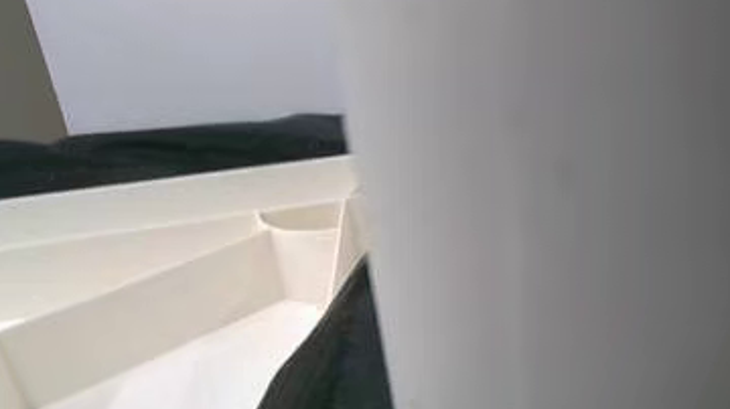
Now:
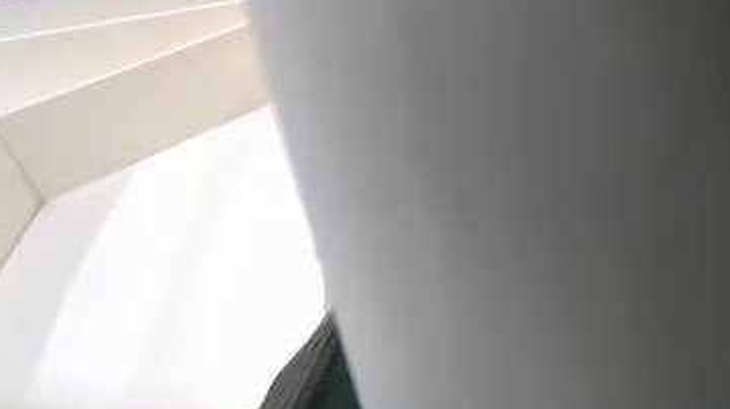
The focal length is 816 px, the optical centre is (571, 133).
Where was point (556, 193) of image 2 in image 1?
out of view
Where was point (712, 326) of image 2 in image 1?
out of view
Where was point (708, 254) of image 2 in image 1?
out of view
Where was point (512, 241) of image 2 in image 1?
out of view
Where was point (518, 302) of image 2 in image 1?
out of view
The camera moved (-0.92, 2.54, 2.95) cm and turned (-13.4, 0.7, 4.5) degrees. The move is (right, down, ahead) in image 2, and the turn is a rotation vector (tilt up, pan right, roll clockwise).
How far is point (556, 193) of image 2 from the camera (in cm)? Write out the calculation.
Match in image 1: out of view, so can't triangulate
Depth by eye ≈ 4.8 cm
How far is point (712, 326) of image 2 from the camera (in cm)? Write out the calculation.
Match in image 1: out of view, so can't triangulate
Depth by eye ≈ 5.0 cm
